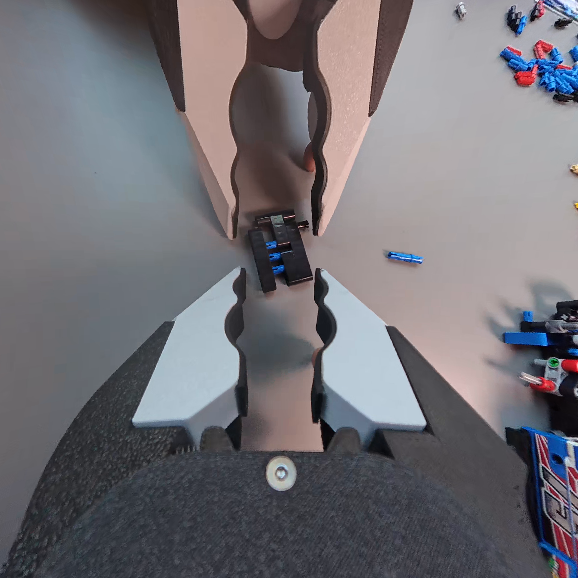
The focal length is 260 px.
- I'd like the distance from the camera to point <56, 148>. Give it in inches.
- Point <56, 148> sits about 5.6 in away.
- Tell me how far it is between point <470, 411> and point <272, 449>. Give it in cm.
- Straight line: 11.2 cm.
